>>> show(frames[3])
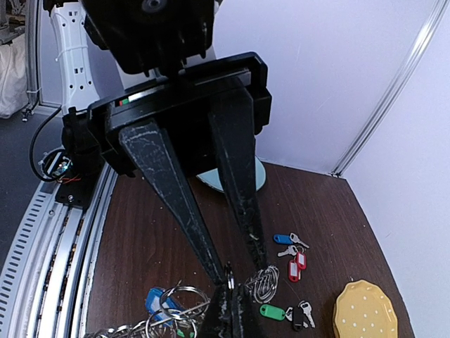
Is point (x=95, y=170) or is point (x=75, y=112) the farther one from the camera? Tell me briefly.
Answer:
Farther: point (x=95, y=170)
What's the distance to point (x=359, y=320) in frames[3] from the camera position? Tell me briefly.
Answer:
36.7 centimeters, roughly.
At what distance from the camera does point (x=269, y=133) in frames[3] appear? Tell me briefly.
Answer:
Around 69.8 centimeters.
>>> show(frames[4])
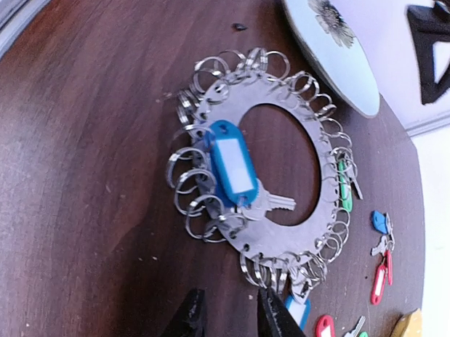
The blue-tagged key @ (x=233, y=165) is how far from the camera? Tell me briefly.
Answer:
12.9 centimeters from the camera.
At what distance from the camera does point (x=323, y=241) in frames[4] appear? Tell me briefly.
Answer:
It's roughly 16.9 centimeters from the lens.
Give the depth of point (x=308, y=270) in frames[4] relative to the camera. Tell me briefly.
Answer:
It's about 16.0 centimeters away.
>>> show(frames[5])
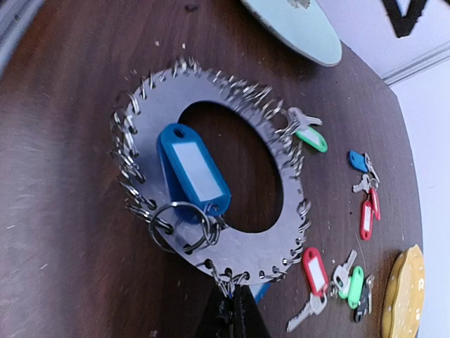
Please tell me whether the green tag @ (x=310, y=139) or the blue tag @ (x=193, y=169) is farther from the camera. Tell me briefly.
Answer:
The more distant is the green tag.
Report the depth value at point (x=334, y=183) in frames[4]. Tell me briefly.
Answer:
Depth: 19.4 centimeters.
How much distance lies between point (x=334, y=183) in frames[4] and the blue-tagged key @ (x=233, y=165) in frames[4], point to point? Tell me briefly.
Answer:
Straight line: 11.1 centimeters.
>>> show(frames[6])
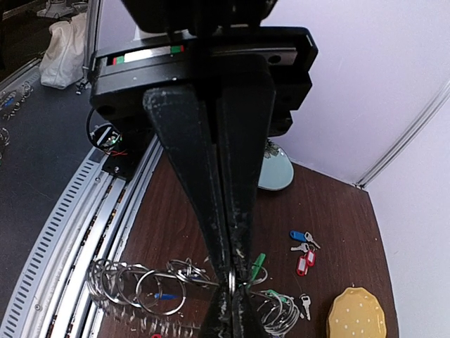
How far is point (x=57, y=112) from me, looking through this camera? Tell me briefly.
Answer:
Around 50.0 centimeters.
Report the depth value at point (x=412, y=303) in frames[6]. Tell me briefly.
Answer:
Around 43.0 centimeters.
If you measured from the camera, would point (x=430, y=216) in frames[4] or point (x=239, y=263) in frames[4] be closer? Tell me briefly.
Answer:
Point (x=239, y=263) in frames[4] sits closer.
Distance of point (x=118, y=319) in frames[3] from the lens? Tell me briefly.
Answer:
Estimated at 27.2 centimeters.
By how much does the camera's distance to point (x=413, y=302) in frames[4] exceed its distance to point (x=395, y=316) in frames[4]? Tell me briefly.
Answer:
Roughly 6.5 centimeters farther from the camera.
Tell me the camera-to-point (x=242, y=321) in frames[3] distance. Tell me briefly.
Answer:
Around 6.4 centimeters.
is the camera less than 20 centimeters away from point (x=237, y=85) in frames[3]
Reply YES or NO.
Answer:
YES.
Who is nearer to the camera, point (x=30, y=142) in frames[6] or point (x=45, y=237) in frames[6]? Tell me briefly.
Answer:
It looks like point (x=45, y=237) in frames[6] is nearer.
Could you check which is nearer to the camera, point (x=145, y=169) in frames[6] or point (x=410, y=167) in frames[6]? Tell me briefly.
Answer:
Point (x=145, y=169) in frames[6], it seems.
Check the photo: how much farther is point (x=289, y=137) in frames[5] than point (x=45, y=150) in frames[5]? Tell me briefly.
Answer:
It's 9.9 centimeters deeper.
